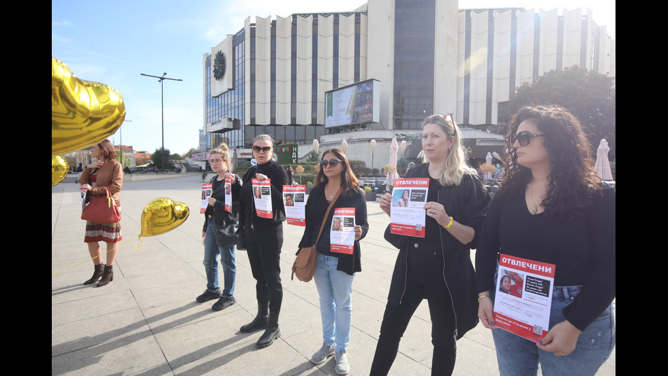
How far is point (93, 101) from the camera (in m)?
1.354
